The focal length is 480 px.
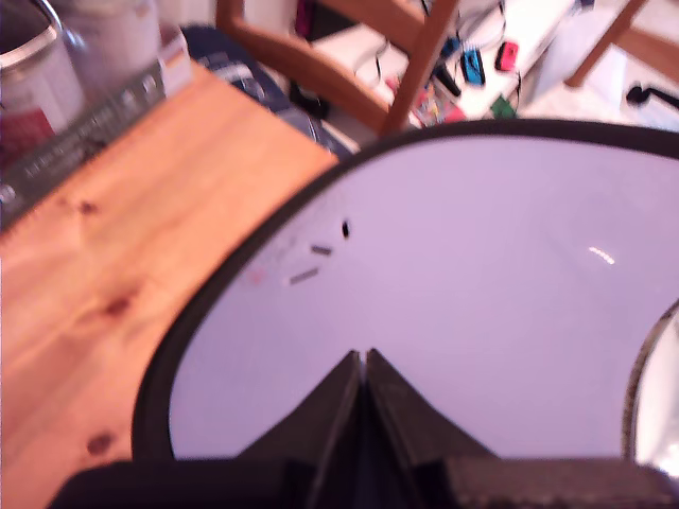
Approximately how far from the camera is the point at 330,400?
0.329 feet

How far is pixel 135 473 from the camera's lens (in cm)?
5.7

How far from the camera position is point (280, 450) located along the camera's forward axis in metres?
0.08

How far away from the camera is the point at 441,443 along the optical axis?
0.08 meters

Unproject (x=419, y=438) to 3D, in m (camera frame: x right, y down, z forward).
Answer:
(0.013, 0.033, 0.084)

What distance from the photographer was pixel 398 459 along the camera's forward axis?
0.08 metres

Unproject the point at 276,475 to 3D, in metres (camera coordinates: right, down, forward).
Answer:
(-0.008, 0.026, 0.056)

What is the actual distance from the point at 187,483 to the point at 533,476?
0.04 m

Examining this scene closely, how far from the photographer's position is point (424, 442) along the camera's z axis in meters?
0.08

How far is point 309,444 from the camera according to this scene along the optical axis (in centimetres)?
8.3

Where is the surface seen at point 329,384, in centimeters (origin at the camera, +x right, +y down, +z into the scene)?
(-0.3, 3.0, 10.8)

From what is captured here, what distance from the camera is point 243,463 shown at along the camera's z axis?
58 mm

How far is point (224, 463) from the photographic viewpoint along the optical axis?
58 millimetres
